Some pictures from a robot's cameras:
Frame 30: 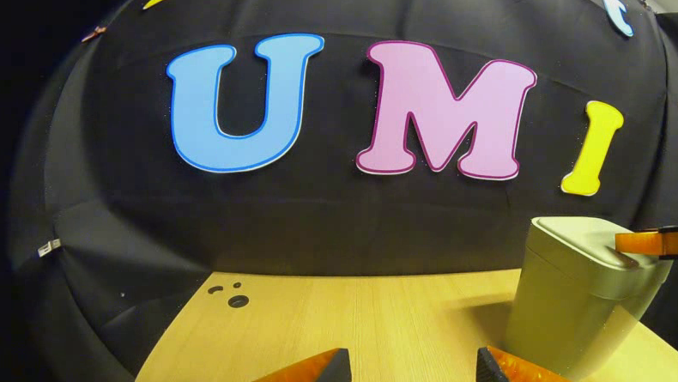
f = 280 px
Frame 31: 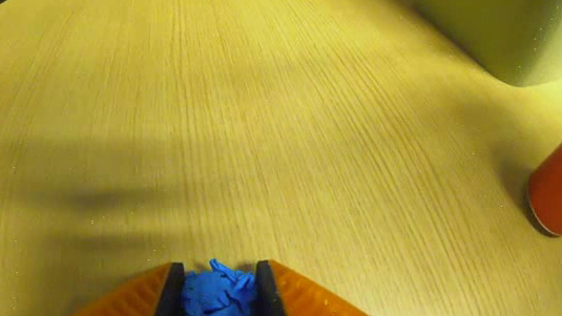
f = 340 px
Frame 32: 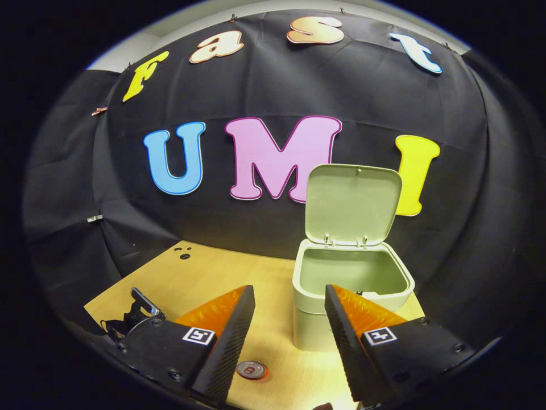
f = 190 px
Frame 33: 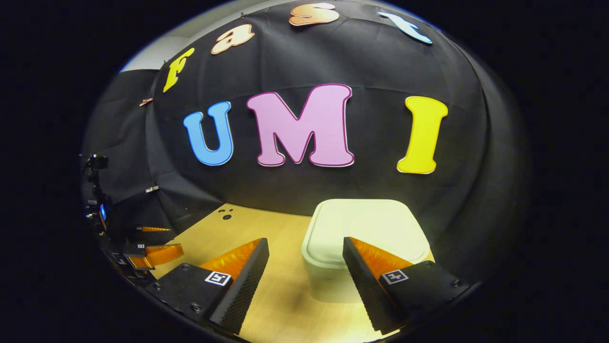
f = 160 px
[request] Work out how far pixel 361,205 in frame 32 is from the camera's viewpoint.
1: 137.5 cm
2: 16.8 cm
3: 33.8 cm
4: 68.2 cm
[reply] 3
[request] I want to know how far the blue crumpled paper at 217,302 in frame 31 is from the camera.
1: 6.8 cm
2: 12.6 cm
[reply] 2
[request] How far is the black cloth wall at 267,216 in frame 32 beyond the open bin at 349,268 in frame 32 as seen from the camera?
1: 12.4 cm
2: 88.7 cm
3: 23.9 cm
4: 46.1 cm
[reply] 3
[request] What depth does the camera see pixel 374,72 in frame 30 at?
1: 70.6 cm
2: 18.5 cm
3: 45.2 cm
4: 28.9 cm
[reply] 3
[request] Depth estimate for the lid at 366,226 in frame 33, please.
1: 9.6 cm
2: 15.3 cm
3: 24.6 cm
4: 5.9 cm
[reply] 3
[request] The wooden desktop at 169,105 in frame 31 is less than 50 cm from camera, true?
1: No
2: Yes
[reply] 2
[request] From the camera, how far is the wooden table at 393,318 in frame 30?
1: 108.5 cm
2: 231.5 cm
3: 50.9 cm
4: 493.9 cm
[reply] 3
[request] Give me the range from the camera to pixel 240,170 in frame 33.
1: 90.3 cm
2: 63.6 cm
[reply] 2
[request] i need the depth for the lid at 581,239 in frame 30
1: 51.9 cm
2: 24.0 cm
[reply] 2
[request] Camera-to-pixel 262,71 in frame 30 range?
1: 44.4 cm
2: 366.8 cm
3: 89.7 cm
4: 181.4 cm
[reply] 1
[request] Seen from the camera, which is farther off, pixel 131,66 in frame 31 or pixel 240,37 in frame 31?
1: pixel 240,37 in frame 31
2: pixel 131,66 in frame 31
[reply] 1
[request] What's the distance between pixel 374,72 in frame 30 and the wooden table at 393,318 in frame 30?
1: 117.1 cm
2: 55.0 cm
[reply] 2
